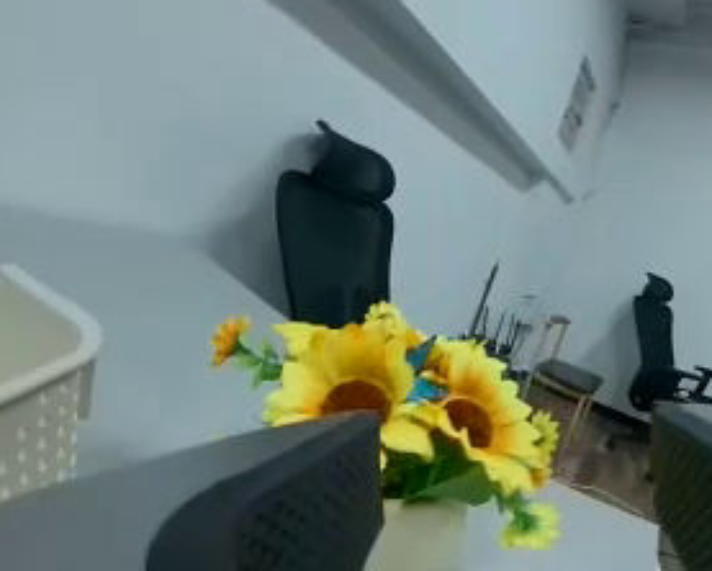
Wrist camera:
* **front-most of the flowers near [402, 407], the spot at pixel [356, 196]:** The flowers near [402, 407].
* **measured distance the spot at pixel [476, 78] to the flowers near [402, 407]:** 4 feet.
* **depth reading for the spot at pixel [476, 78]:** 4 feet.
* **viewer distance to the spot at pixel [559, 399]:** 7 feet.
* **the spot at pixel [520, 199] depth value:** 7 feet.
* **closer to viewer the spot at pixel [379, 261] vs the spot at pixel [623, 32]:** The spot at pixel [379, 261].
